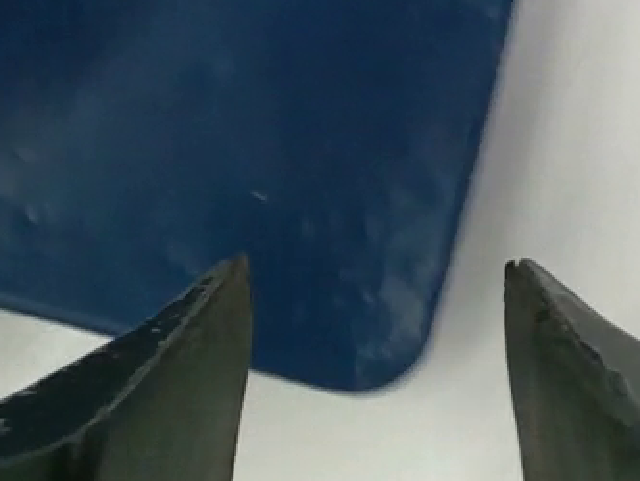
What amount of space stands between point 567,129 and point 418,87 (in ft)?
0.315

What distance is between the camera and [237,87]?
0.264m

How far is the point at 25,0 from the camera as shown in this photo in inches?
10.30

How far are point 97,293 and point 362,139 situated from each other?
95 mm

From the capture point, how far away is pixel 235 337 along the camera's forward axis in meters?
0.135

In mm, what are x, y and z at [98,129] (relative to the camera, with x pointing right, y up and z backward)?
(-68, 35, -262)

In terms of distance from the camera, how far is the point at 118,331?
263 mm

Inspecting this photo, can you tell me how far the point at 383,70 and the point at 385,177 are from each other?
3.5cm

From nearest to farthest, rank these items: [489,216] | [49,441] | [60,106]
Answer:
[49,441], [60,106], [489,216]

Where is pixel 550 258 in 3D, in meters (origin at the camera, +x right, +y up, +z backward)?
(0.094, -0.007, -0.333)

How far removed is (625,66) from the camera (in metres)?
0.333

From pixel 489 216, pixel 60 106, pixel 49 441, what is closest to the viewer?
pixel 49 441

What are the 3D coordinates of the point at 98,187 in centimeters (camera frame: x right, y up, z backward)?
(-6.8, 1.7, -26.2)

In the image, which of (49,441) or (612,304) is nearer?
(49,441)

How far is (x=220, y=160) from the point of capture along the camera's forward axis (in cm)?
26.4

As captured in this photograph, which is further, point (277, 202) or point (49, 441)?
point (277, 202)

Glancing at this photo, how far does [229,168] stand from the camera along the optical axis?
264 mm

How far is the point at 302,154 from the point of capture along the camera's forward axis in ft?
0.869

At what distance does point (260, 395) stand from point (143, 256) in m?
0.091

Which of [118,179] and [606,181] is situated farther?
[606,181]

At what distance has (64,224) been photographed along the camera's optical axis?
10.30 inches

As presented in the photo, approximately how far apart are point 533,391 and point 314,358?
0.495 ft

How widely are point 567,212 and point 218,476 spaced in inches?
9.66
